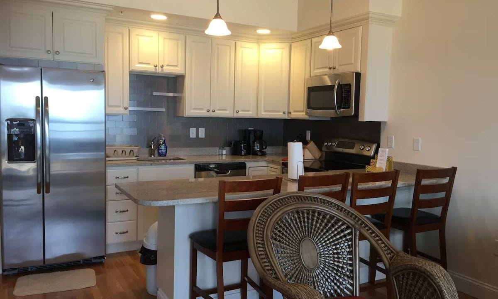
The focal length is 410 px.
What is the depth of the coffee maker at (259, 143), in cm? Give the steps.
Edge pixels: (258, 129), (258, 155)
Real size: about 32.6 cm
Size in pixels = 155 - 129 = 26 px
Distance = focal length * real size / size in pixels = 410 * 32.6 / 26 = 514.1 cm
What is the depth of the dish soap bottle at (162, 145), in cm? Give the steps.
Edge pixels: (162, 134), (162, 156)
Real size: about 24.9 cm
Size in pixels = 156 - 134 = 22 px
Distance = focal length * real size / size in pixels = 410 * 24.9 / 22 = 464.0 cm
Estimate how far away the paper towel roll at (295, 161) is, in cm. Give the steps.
Edge pixels: (294, 141), (295, 180)
Real size: about 27.2 cm
Size in pixels = sqrt((295 - 294)^2 + (180 - 141)^2) = 39 px
Distance = focal length * real size / size in pixels = 410 * 27.2 / 39 = 285.9 cm
